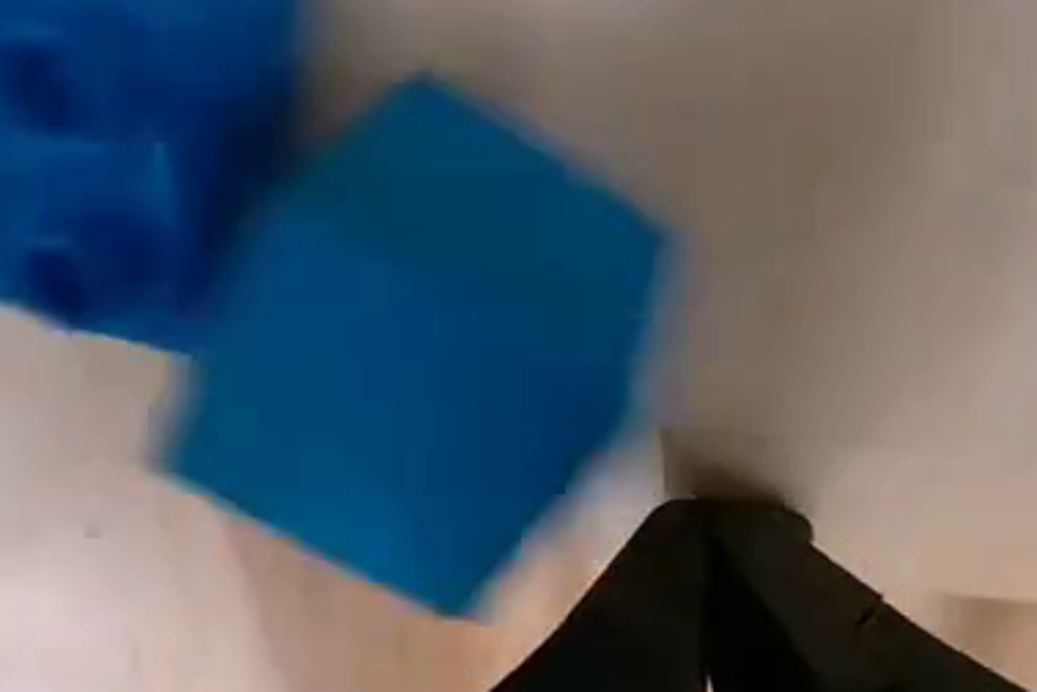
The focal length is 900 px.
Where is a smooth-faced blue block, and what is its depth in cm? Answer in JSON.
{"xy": [410, 383], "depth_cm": 6.7}
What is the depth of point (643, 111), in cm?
7.9
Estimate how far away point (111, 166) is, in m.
0.065
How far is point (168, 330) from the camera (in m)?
0.073
